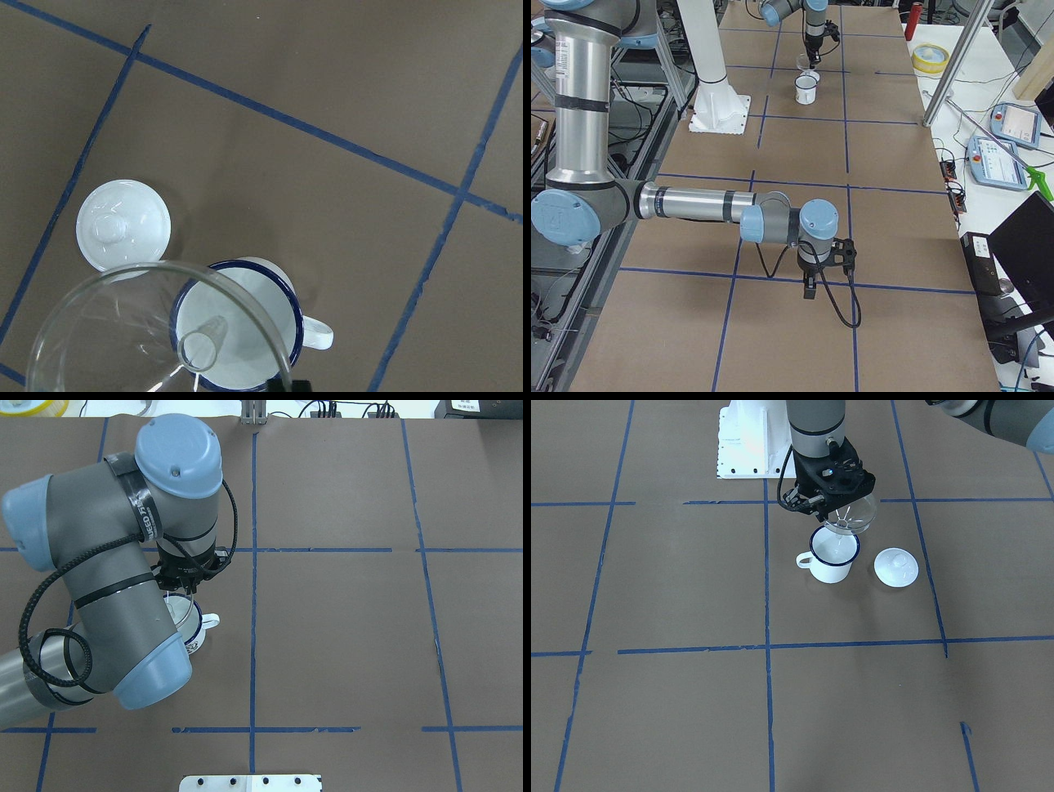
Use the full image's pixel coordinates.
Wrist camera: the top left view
**Question:** Can you tell how far the spot at (397, 123) is from the camera?
**Answer:** Around 37.7 cm.

**Question:** Need to know the nearer one: the spot at (154, 44) or the spot at (497, 348).
**Answer:** The spot at (497, 348).

**Question:** What's the z-distance of the spot at (62, 256) from the camera?
**Answer:** Around 42.1 cm.

